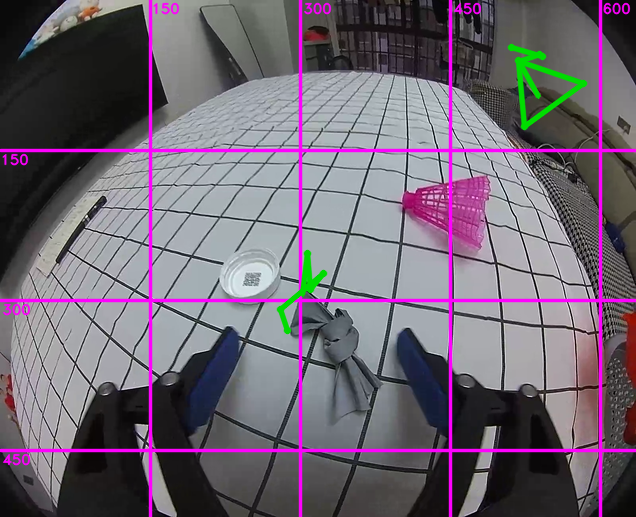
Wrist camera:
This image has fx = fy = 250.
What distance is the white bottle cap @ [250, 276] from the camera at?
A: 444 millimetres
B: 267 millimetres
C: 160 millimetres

C

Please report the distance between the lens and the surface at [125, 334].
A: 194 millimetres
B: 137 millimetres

B

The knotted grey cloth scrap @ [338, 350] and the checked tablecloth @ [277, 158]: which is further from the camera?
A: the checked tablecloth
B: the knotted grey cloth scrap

A

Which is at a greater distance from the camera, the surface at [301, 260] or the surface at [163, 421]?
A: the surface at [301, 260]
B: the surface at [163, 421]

A

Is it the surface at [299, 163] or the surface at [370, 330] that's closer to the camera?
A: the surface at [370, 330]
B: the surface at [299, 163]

A

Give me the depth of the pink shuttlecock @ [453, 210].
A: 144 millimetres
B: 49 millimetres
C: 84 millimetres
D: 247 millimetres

A

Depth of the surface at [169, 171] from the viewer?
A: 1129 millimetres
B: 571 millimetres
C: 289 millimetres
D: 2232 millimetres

C

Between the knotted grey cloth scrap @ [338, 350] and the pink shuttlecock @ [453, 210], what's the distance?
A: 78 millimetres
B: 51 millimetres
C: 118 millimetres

C

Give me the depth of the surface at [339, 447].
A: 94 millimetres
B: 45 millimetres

A

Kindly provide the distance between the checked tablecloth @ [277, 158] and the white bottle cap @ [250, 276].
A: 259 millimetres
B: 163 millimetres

B

